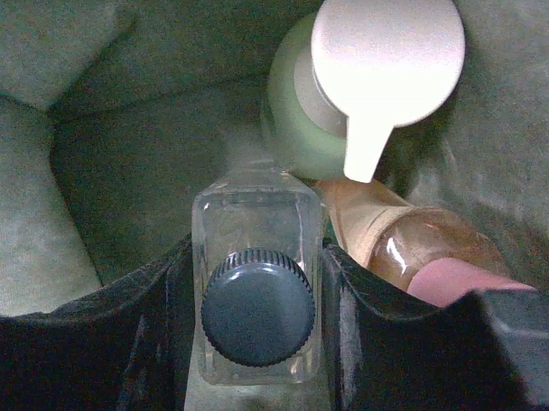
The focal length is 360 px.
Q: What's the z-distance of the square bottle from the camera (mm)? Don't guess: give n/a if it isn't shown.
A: Approximately 130 mm.
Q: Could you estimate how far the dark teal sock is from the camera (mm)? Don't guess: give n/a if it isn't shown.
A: n/a
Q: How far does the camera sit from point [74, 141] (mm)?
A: Looks like 263 mm.
